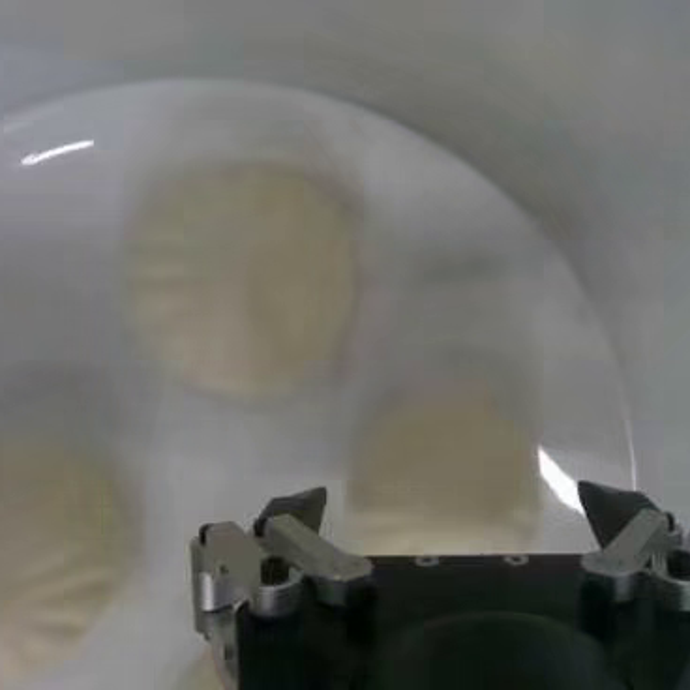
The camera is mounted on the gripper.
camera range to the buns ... 23.0 centimeters
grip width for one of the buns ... 8.1 centimeters
